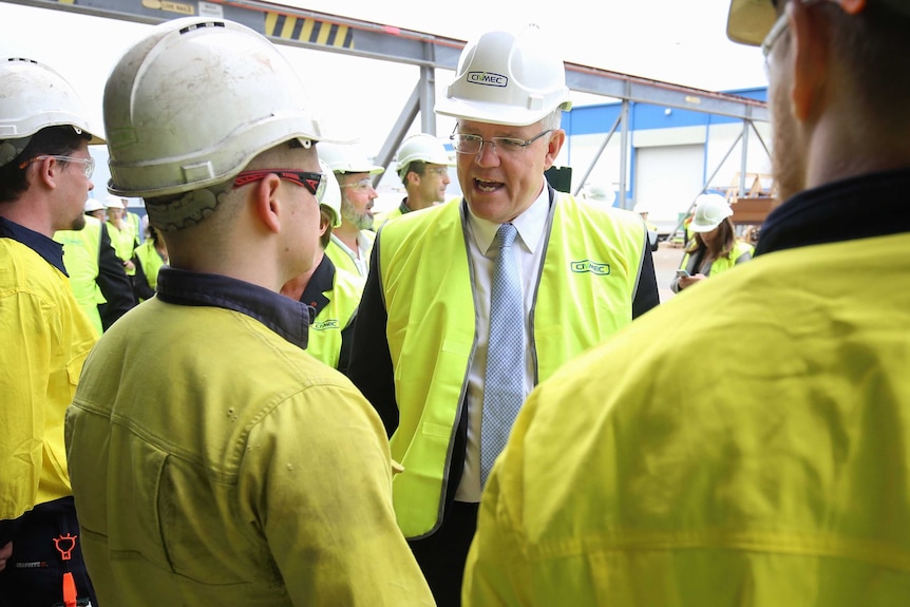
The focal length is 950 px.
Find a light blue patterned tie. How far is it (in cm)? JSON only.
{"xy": [504, 353], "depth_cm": 158.1}
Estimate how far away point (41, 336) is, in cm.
166.5
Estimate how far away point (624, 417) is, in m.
0.840
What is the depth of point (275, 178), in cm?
118.7
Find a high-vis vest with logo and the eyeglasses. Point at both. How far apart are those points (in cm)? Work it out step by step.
High-vis vest with logo: at (448, 323), depth ≈ 159.5 cm
Eyeglasses: at (495, 141), depth ≈ 170.5 cm
Gap in the image plane ≈ 33.6 cm
Depth gap = 170.5 − 159.5 = 11.0 cm
Distance = √(gap in the image plane² + depth gap²) = √(33.6² + 11.0²) = 35.4 cm
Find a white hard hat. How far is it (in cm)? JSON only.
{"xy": [200, 110], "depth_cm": 114.7}
